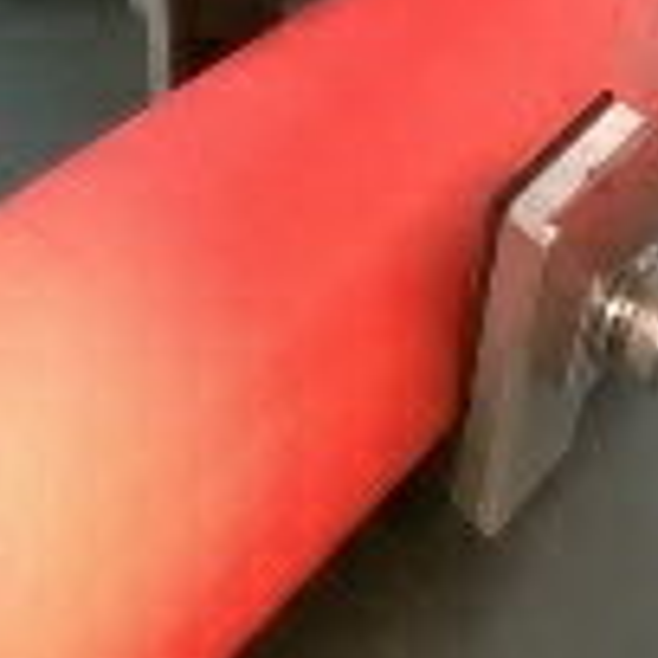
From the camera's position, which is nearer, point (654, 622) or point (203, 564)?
point (203, 564)

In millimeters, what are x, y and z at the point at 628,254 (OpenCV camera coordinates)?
(35, -6, 121)

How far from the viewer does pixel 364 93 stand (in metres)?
0.136

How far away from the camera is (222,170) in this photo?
123 millimetres

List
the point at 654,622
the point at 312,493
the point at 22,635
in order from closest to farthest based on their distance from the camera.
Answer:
the point at 22,635
the point at 312,493
the point at 654,622

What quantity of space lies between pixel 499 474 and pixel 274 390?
0.034 m

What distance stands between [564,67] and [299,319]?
0.057 m

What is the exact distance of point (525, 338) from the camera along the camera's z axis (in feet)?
0.385

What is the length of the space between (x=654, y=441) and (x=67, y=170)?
98mm

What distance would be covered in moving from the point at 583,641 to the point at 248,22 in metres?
0.088

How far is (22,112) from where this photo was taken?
19.1cm

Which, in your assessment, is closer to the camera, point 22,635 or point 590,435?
point 22,635

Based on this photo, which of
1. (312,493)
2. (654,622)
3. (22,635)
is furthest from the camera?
(654,622)

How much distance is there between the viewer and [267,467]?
114mm

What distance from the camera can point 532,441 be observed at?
132 mm

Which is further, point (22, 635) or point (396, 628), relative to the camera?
point (396, 628)

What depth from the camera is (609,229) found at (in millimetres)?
118

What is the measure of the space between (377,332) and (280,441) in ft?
0.058

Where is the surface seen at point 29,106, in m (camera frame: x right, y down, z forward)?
(-0.056, -0.031, 0.192)

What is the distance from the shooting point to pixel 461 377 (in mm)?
140

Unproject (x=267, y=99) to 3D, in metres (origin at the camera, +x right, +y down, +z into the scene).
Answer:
(-0.008, -0.021, 0.132)

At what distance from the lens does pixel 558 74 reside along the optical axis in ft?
0.493

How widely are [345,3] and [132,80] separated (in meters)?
0.063
